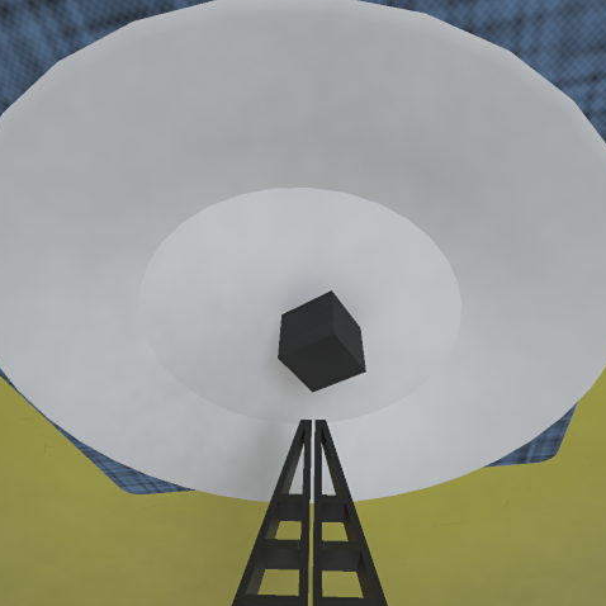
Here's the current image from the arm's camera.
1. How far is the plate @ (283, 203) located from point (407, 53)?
2.1 in
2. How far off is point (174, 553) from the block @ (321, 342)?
12.0 in
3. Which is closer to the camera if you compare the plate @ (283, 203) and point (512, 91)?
point (512, 91)
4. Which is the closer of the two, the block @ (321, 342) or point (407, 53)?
point (407, 53)
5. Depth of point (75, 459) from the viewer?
9.3 in
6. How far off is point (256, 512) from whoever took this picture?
11.0 in
